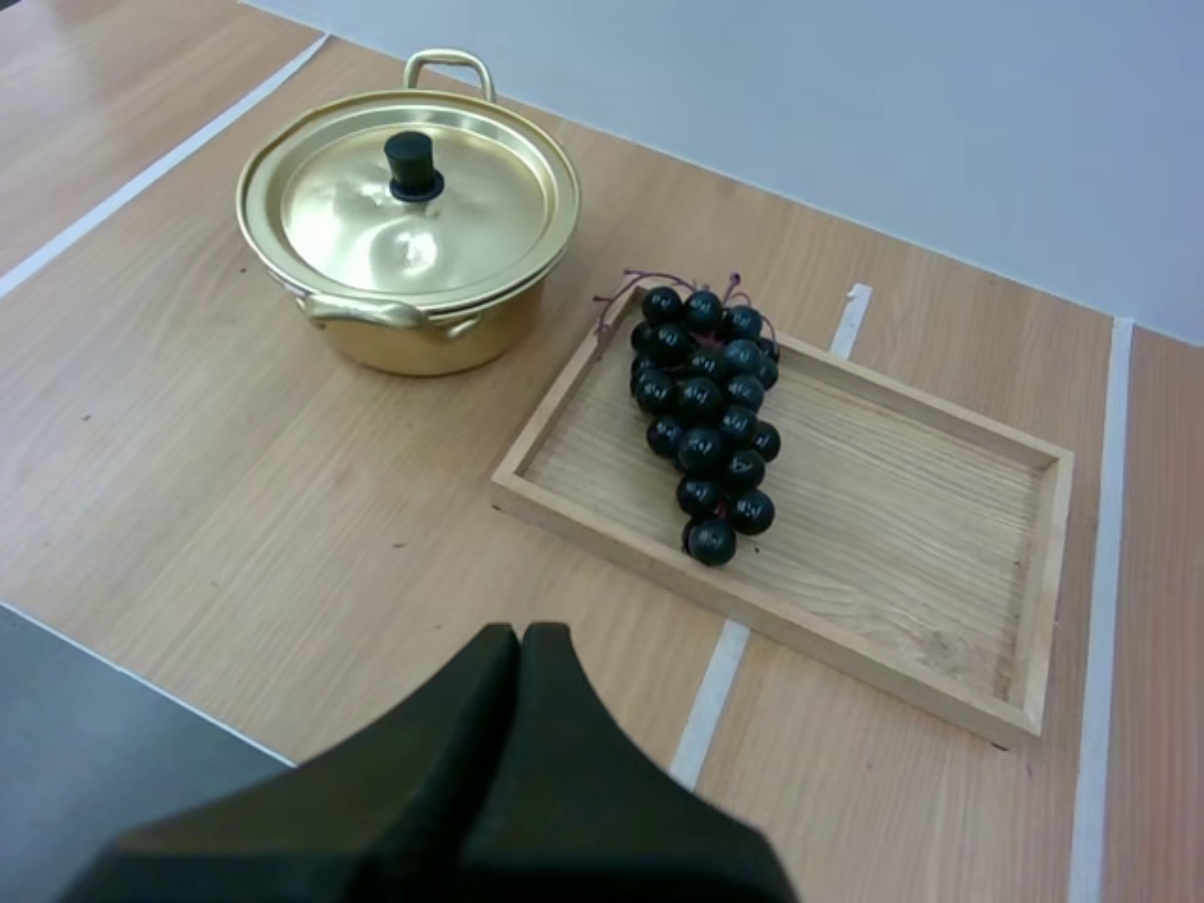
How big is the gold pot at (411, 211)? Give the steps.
Real size ~ 16.6 cm
Opposite edges: (325, 106), (520, 333)
Size in the image = sqrt((520 - 325)**2 + (333 - 106)**2) = 299 px
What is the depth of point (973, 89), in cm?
40.6
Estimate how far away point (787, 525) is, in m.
0.359
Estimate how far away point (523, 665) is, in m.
0.103
